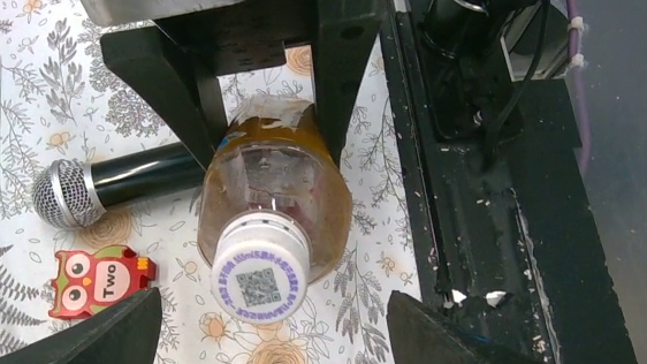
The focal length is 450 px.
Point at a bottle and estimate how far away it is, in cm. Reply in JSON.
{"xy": [276, 202], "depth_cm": 15.7}
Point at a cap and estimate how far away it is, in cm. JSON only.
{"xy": [263, 251], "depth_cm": 13.0}
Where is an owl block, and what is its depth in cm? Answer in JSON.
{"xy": [92, 282], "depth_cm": 31.7}
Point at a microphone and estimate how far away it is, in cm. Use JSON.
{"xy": [74, 191], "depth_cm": 30.6}
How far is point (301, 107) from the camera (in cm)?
21.5
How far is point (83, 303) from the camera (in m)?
0.314
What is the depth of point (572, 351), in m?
0.315
